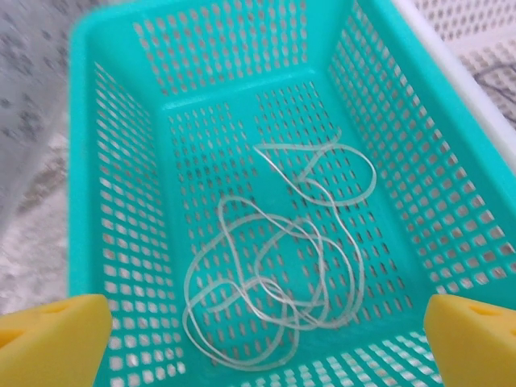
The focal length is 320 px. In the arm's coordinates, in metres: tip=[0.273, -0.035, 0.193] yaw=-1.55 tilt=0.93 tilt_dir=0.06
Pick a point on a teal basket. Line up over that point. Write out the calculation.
Teal basket: pixel (121, 242)
Going straight down, the gripper lands at: (278, 340)
Gap right in the picture ≈ -0.105 m
Gap up in the picture ≈ 0.057 m
Picture right, in the arm's axes = (cos(yaw), sin(yaw)) = (cos(-1.55), sin(-1.55)) = (0.021, -1.000)
Picture up, in the arm's axes = (-sin(yaw), cos(yaw)) = (1.000, 0.021)
Move = gap right * picture right + gap up * picture up = -0.105 * (0.021, -1.000) + 0.057 * (1.000, 0.021) = (0.055, 0.106) m
Goal = tip + move = (0.273, -0.035) + (0.055, 0.106) = (0.328, 0.071) m
Length of the move = sqrt(0.055^2 + 0.106^2) = 0.119 m
Lined up already (within 0.02 m)? 0.119 >= 0.02, so no
